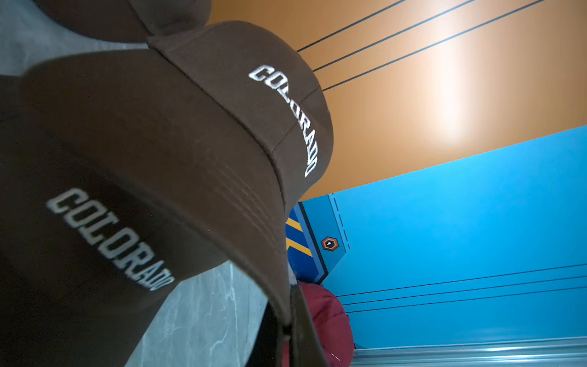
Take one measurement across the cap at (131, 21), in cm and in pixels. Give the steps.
Real size ≈ 16.1 cm
Opposite edges: (56, 21), (207, 21)
Size in the image = 207 - 56 = 151 px
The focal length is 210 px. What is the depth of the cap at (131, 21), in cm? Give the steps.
Depth = focal length × real size / size in the image = 210 × 16.1 / 151 = 22.4 cm
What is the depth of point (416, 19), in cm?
32.5
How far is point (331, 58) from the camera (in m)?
0.360
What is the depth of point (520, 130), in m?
0.374
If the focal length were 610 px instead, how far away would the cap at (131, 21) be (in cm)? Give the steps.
Depth = focal length × real size / size in the image = 610 × 16.1 / 151 = 65.0 cm
